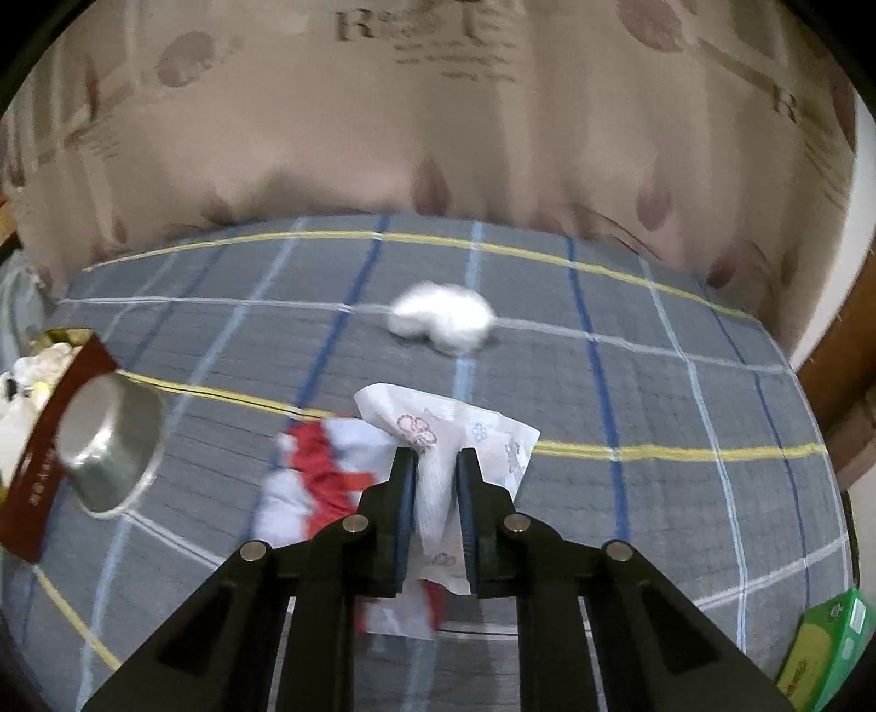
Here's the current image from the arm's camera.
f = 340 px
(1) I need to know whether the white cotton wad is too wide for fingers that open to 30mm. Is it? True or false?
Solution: true
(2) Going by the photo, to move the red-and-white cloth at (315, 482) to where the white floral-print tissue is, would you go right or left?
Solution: right
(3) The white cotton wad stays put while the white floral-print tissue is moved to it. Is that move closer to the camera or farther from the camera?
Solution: farther
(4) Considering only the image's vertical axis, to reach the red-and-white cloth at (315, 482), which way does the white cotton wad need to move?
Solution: down
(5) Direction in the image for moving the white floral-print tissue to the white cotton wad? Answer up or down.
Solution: up
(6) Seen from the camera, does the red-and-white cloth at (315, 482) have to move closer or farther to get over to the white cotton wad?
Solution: farther
